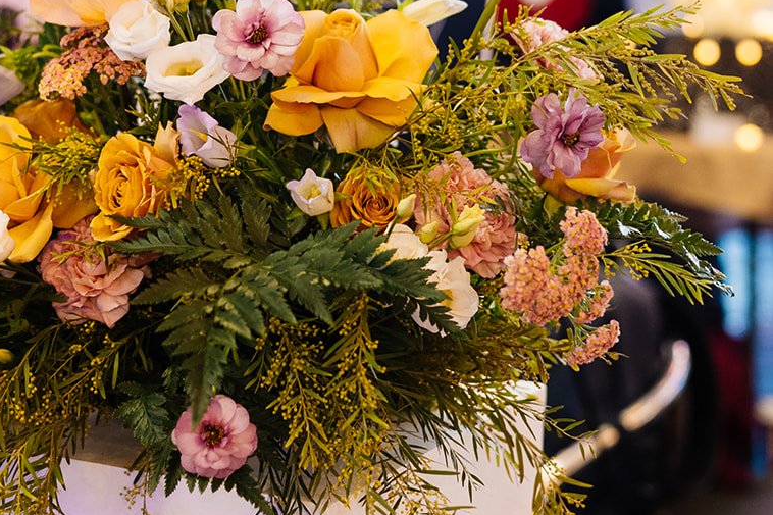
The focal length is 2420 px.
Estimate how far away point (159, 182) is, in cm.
163.5
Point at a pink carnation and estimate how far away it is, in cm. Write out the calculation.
Pixel: (475, 195)
Edges: (439, 163), (503, 263)
Apparent size = √((503 - 439)² + (263 - 163)²) = 119 px
Actual size ≈ 8.0 cm
Depth = focal length · actual size / apparent size = 2420 · 8.0 / 119 = 162.7 cm
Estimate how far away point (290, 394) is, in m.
1.585
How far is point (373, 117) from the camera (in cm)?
162.8
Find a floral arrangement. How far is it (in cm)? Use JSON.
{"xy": [232, 127], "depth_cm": 171.6}
